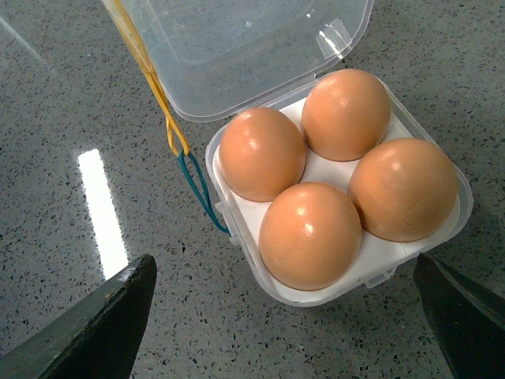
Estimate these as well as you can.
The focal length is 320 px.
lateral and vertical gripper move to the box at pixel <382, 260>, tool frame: 5 centimetres to the right; 2 centimetres down
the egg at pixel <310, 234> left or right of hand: right
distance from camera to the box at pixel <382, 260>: 13 centimetres
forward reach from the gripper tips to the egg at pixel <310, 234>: 2 centimetres
